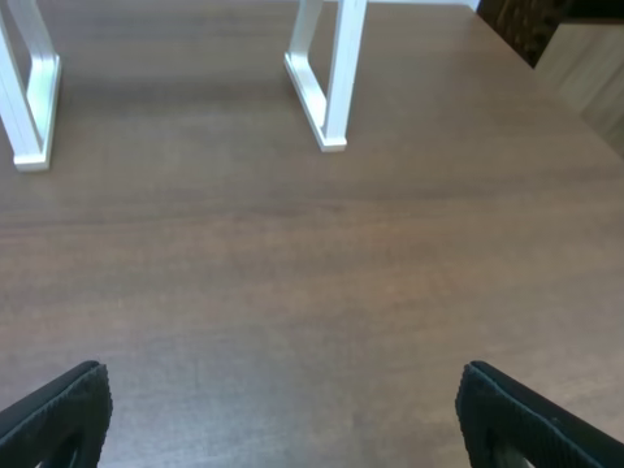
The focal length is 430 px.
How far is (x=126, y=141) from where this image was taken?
40.8cm

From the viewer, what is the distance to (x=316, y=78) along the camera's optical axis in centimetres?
53.1

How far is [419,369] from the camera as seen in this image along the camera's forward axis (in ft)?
1.057

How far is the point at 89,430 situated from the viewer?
8.3cm

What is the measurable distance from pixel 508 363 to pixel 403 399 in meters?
0.096

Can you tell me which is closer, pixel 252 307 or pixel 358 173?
pixel 252 307

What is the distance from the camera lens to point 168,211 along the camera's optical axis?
0.366 metres

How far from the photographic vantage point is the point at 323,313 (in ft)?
1.099

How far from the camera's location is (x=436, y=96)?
555 mm

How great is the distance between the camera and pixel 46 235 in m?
0.328

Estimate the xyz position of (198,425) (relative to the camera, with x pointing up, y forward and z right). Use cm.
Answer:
(-12.4, 26.8, -7.3)

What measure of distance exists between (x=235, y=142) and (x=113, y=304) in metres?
0.208

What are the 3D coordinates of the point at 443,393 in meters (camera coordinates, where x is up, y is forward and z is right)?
(-0.116, 0.315, 0.095)

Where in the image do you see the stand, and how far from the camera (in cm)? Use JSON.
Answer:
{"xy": [343, 78], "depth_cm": 40.2}

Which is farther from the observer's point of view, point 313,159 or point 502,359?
point 313,159

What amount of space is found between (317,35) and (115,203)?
384 mm

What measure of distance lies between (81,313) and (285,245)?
167mm

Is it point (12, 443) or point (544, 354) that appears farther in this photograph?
point (544, 354)
